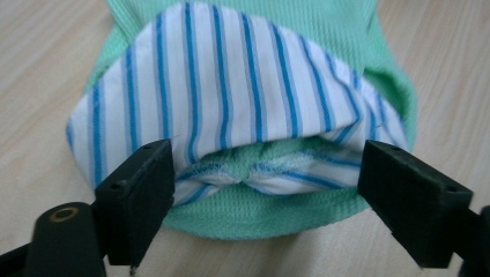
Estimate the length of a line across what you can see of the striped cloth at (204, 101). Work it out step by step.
Real size ≈ 11.8 cm
Opposite edges: (72, 113), (372, 87)
Size in pixels = sqrt((372 - 72)^2 + (113 - 87)^2) = 301 px
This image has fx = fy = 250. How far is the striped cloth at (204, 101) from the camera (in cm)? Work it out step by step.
Depth = focal length * real size / size in pixels = 250 * 11.8 / 301 = 9.8 cm
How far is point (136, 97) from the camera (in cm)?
9.7
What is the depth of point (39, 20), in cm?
14.5
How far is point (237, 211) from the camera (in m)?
0.102
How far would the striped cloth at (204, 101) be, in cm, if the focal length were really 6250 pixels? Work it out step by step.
Depth = focal length * real size / size in pixels = 6250 * 11.8 / 301 = 245.0 cm
